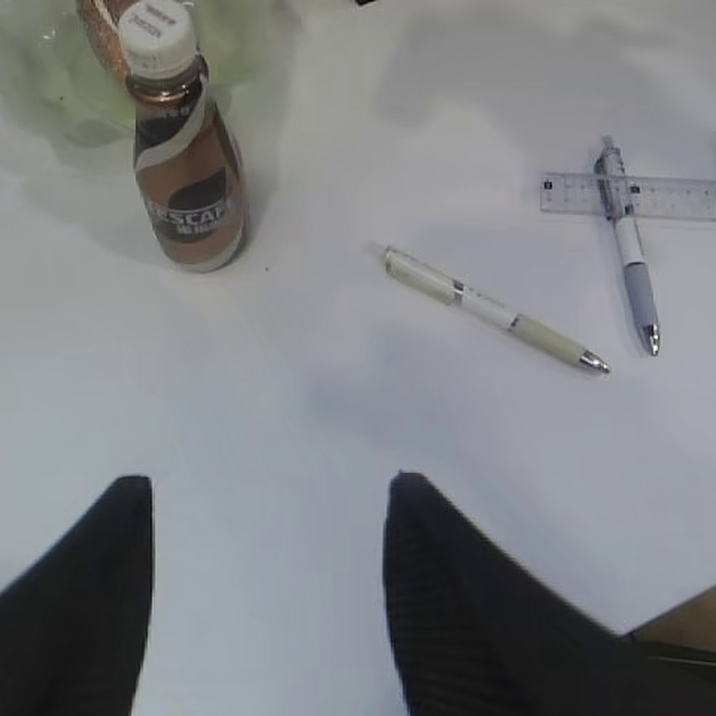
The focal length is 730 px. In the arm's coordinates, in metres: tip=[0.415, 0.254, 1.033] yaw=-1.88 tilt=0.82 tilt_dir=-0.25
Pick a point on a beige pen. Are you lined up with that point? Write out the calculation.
Beige pen: pixel (421, 276)
Going straight down, the gripper lands at: (291, 638)
Gap right in the image ~ 0.076 m
Gap up in the image ~ 0.192 m
Image right, in the arm's axes = (cos(yaw), sin(yaw)) = (cos(-1.88), sin(-1.88)) = (-0.304, -0.953)
Image up, in the arm's axes = (-sin(yaw), cos(yaw)) = (0.953, -0.304)
Move = gap right * image right + gap up * image up = 0.076 * (-0.304, -0.953) + 0.192 * (0.953, -0.304) = (0.160, -0.131) m
New position = tip + move = (0.415, 0.254) + (0.160, -0.131) = (0.575, 0.123) m
Length of the move = sqrt(0.160**2 + (-0.131)**2) = 0.207 m
Lined up (within 0.02 m)? 0.207 >= 0.02, so no
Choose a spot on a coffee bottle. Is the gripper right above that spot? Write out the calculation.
Coffee bottle: pixel (188, 170)
Going straight down, the gripper lands at: (291, 638)
Gap right in the image ~ -0.048 m
Gap up in the image ~ 0.207 m
Image right, in the arm's axes = (cos(yaw), sin(yaw)) = (cos(-1.88), sin(-1.88)) = (-0.304, -0.953)
Image up, in the arm's axes = (-sin(yaw), cos(yaw)) = (0.953, -0.304)
Move = gap right * image right + gap up * image up = -0.048 * (-0.304, -0.953) + 0.207 * (0.953, -0.304) = (0.212, -0.017) m
New position = tip + move = (0.415, 0.254) + (0.212, -0.017) = (0.627, 0.237) m
Length of the move = sqrt(0.212**2 + (-0.017)**2) = 0.213 m
Lined up (within 0.02 m)? 0.213 >= 0.02, so no
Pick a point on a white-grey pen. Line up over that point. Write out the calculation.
White-grey pen: pixel (616, 194)
Going straight down, the gripper lands at: (291, 638)
Gap right in the image ~ 0.194 m
Gap up in the image ~ 0.245 m
Image right, in the arm's axes = (cos(yaw), sin(yaw)) = (cos(-1.88), sin(-1.88)) = (-0.304, -0.953)
Image up, in the arm's axes = (-sin(yaw), cos(yaw)) = (0.953, -0.304)
Move = gap right * image right + gap up * image up = 0.194 * (-0.304, -0.953) + 0.245 * (0.953, -0.304) = (0.175, -0.259) m
New position = tip + move = (0.415, 0.254) + (0.175, -0.259) = (0.590, -0.005) m
Length of the move = sqrt(0.175**2 + (-0.259)**2) = 0.313 m
Lined up before the move (within 0.02 m)? 0.313 >= 0.02, so no
